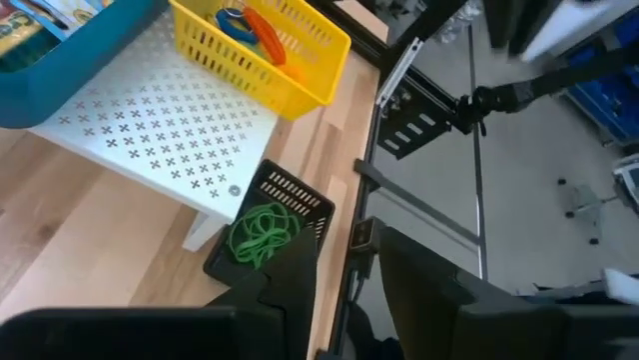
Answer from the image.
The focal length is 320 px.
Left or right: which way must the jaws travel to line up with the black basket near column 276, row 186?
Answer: In this image, the black basket near column 276, row 186 sits on the gripper's left.
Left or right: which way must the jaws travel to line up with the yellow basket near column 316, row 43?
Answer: In this image, the yellow basket near column 316, row 43 sits on the gripper's left.
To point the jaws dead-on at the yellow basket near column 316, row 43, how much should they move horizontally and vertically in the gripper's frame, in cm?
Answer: The in-plane displacement from the gripper axis to the yellow basket near column 316, row 43 amounts to 1.7 cm to the left and 7.8 cm up.
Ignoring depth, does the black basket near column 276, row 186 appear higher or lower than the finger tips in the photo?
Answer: The black basket near column 276, row 186 is higher in the photo.
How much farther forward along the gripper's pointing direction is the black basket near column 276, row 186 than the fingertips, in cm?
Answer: The gripper's remaining advance to be level with the black basket near column 276, row 186 is 30.5 cm.
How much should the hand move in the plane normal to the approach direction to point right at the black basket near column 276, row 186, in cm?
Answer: In the end effector's frame, pointing the fingers straight at the black basket near column 276, row 186 calls for a shift of 7.2 cm to the left and 9.5 cm down.
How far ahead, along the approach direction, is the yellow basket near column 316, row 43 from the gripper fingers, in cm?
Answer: Along where the gripper points, the separation between its tips and the yellow basket near column 316, row 43 is 28.3 cm.
